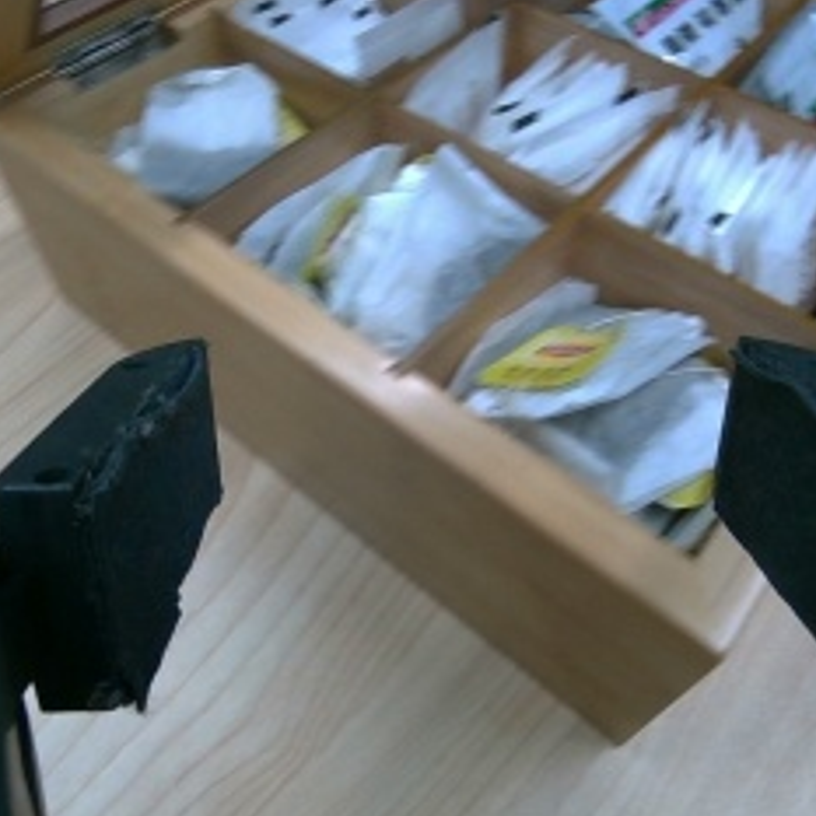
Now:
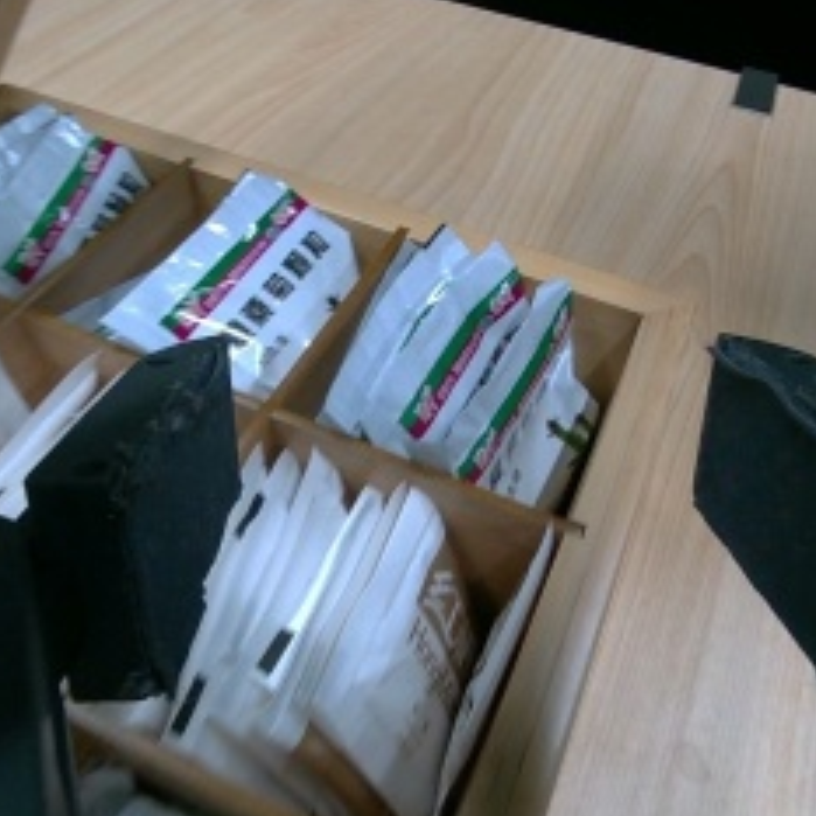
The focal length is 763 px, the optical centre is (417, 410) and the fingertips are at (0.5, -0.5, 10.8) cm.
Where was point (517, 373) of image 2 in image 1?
out of view
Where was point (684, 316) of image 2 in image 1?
out of view
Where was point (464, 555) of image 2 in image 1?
out of view
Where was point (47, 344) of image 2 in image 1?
[527, 33]
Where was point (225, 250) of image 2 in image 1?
out of view
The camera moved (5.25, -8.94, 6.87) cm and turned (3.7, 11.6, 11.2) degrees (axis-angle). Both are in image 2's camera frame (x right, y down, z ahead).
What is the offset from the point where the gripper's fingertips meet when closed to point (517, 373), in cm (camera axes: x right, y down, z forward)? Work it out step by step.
Match in image 1: out of view, so can't triangulate
Depth ≈ 17.3 cm
Right of the camera = (x - centre x) * depth / focal length = (517 - 417) * 17.3 / 763 = 2.3 cm
Down from the camera = (y - centre y) * depth / focal length = (373 - 410) * 17.3 / 763 = -0.8 cm
From the fingertips = (right, down, depth) - fingertips = (2.3, -0.8, 17.3) - (0.5, -0.5, 10.8) = (1.8, -0.3, 6.5) cm
Between the fingers? no
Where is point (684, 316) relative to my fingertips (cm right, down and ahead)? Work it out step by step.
Match in image 1: out of view, so can't triangulate
Depth ≈ 19.2 cm
Right of the camera = (x - centre x) * depth / focal length = (684 - 417) * 19.2 / 763 = 6.7 cm
Down from the camera = (y - centre y) * depth / focal length = (316 - 410) * 19.2 / 763 = -2.4 cm
From the fingertips = (right, down, depth) - fingertips = (6.7, -2.4, 19.2) - (0.5, -0.5, 10.8) = (6.2, -1.9, 8.4) cm
Between the fingers? no
